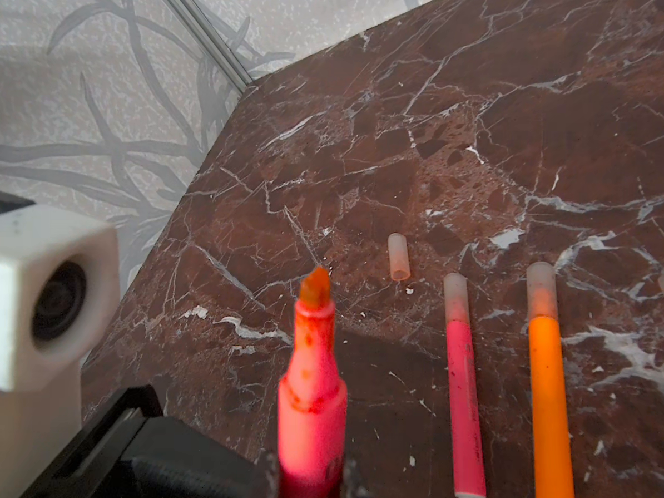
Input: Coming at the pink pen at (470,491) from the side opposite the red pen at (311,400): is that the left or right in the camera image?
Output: Right
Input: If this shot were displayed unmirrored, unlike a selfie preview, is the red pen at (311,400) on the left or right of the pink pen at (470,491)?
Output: Left
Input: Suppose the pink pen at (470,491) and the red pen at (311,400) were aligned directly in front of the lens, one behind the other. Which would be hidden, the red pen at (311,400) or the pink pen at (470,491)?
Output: The pink pen
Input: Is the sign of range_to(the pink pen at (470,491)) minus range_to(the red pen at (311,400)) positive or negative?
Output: Positive
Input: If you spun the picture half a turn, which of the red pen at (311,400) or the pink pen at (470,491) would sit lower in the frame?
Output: The red pen
